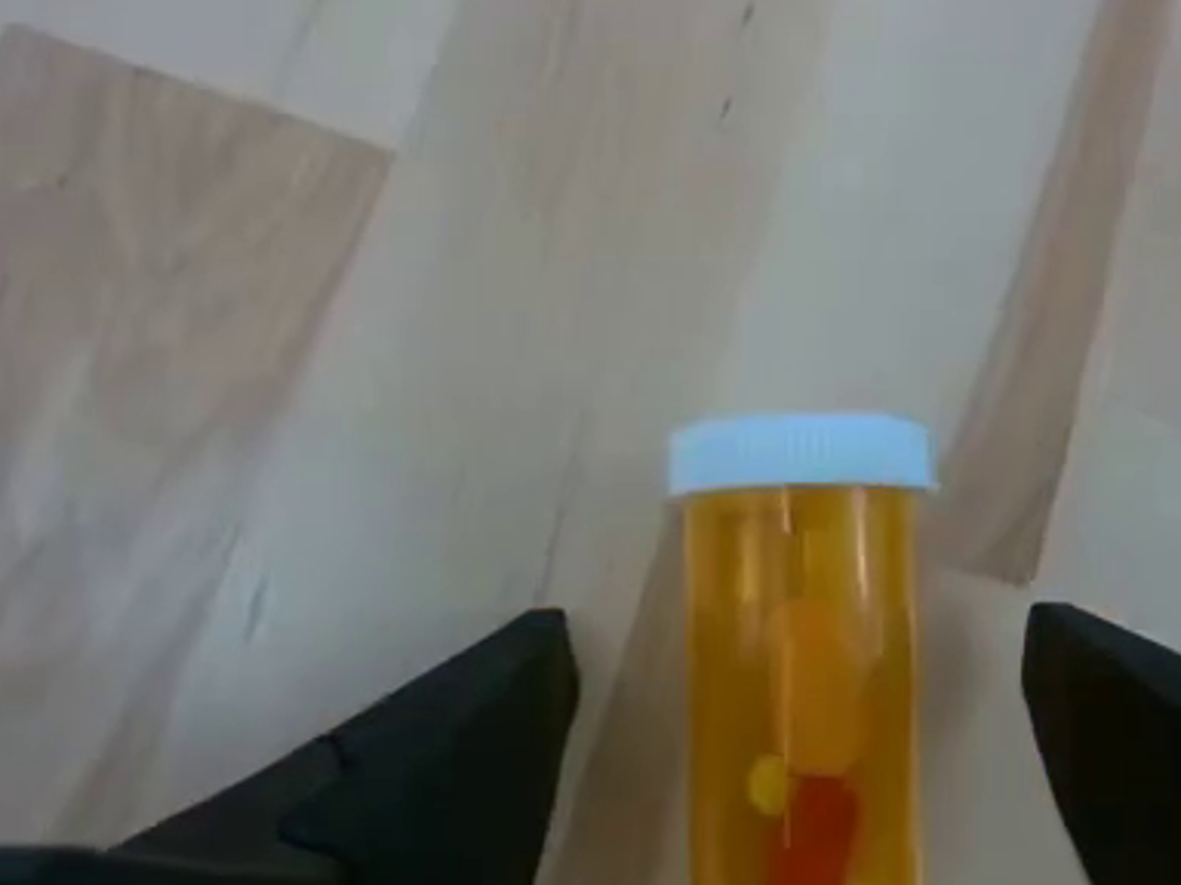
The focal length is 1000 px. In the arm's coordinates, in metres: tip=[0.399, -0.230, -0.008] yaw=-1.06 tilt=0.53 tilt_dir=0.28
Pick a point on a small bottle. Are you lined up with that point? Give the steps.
Small bottle: at (798, 487)
Where the gripper would land: (788, 653)
Offset right in the image ≈ -0.004 m
Offset up in the image ≈ 0.015 m
Image right, in the arm's axes = (cos(yaw), sin(yaw)) = (cos(-1.06), sin(-1.06)) = (0.489, -0.872)
Image up, in the arm's axes = (-sin(yaw), cos(yaw)) = (0.872, 0.489)
Move = offset right × image right + offset up × image up = -0.004 × (0.489, -0.872) + 0.015 × (0.872, 0.489) = (0.011, 0.011) m
Target = tip + move = (0.399, -0.230) + (0.011, 0.011) = (0.410, -0.219) m
Length of the move = √(0.011² + 0.011²) = 0.016 m
Lined up (within 0.02 m)? 0.016 < 0.02, so yes
